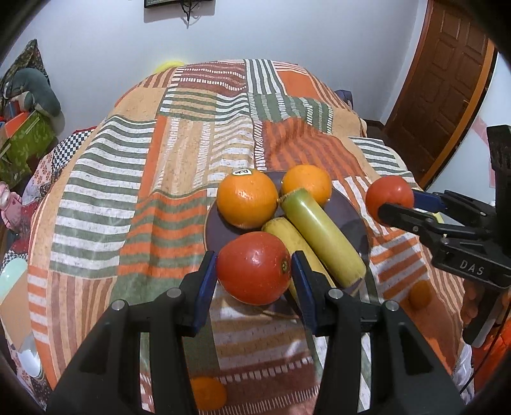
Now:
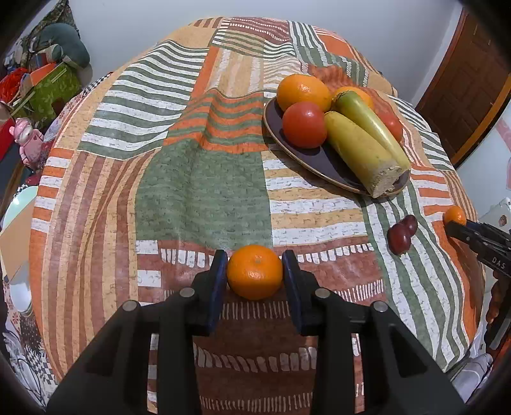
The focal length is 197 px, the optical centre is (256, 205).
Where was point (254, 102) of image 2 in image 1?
[197, 206]
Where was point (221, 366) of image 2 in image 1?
out of view
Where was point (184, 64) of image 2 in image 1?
[131, 148]
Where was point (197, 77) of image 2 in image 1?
[144, 166]
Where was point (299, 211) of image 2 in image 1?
[239, 341]
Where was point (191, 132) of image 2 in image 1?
[138, 261]
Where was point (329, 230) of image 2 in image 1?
[269, 353]
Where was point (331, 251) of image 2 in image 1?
[270, 369]
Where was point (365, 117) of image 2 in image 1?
[311, 226]
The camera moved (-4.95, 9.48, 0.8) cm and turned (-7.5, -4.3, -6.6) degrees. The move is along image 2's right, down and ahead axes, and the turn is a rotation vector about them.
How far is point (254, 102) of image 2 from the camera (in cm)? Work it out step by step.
Match in image 1: (197, 206)
Lens distortion: too large to triangulate
Depth by eye ≈ 22.6 cm
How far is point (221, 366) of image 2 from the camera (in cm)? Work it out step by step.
Match in image 1: out of view, so can't triangulate
Depth by eye ≈ 9.1 cm
